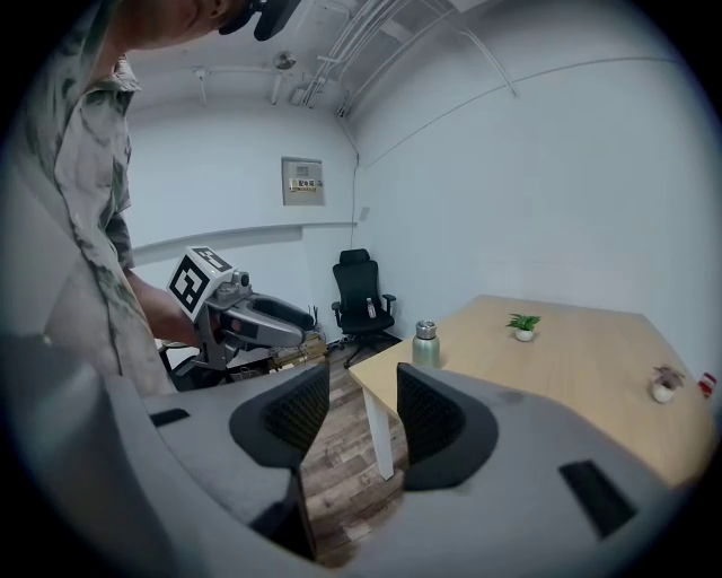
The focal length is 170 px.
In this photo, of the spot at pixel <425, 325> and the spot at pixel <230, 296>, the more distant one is the spot at pixel <425, 325>.
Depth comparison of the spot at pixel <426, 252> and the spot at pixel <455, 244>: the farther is the spot at pixel <426, 252>.
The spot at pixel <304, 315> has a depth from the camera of 0.273 m.
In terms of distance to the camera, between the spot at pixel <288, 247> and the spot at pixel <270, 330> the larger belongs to the spot at pixel <288, 247>.
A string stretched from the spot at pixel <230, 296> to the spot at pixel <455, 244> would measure 1.498 m.
